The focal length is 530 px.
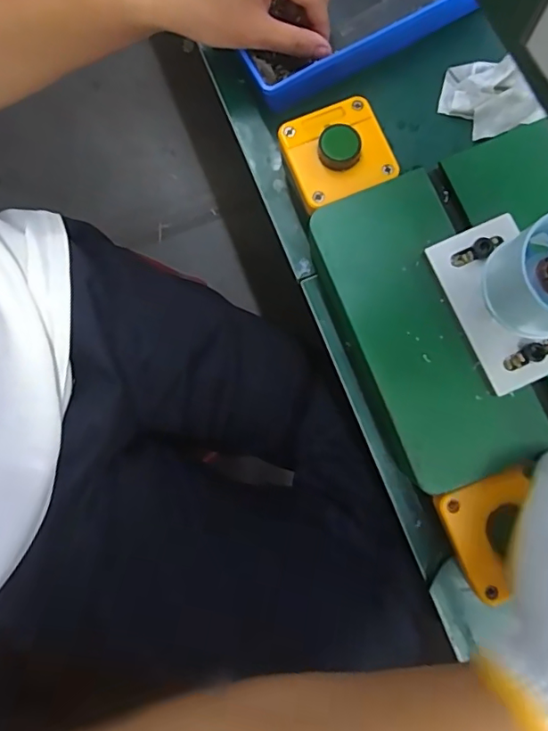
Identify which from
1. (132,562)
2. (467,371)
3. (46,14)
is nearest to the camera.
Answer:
(467,371)

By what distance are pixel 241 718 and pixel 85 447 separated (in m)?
0.25

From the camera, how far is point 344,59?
373 millimetres

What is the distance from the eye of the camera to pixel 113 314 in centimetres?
48.5

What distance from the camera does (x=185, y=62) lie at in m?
1.20

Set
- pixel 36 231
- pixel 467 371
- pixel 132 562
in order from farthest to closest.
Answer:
1. pixel 36 231
2. pixel 132 562
3. pixel 467 371

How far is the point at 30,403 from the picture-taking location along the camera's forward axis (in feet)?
1.41

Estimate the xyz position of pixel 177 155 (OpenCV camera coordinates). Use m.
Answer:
(-0.225, -0.493, 1.192)

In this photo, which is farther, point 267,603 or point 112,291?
point 112,291

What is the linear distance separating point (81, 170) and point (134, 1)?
0.93 metres

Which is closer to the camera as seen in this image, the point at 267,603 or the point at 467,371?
the point at 467,371

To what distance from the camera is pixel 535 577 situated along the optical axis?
0.828 feet

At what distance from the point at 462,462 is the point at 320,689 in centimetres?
14.0

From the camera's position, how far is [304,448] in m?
0.50

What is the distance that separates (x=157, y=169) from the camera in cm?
119.1

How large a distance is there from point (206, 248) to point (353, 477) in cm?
85.0

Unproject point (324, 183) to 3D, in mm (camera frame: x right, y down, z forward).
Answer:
(34, -123, 338)

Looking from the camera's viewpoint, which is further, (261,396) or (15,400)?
(261,396)

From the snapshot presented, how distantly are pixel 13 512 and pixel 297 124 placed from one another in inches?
12.55

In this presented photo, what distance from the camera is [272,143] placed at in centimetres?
40.5

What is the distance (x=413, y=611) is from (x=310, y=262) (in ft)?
0.84

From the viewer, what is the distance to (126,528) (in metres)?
0.45

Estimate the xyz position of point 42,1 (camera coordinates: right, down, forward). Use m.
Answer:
(-0.165, -0.259, 0.354)
